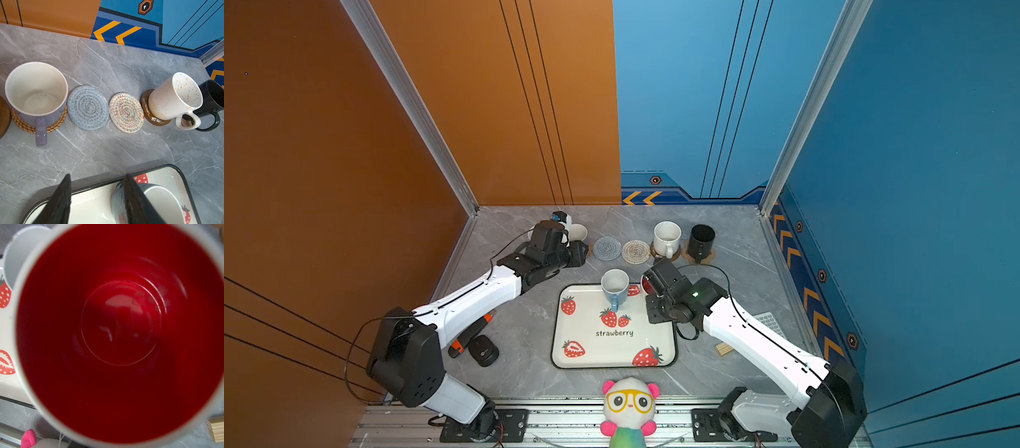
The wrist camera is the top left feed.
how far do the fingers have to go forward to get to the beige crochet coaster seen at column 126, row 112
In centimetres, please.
around 23 centimeters
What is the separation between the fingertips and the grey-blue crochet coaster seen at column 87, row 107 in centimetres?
around 22 centimeters
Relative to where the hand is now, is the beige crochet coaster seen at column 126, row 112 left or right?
right
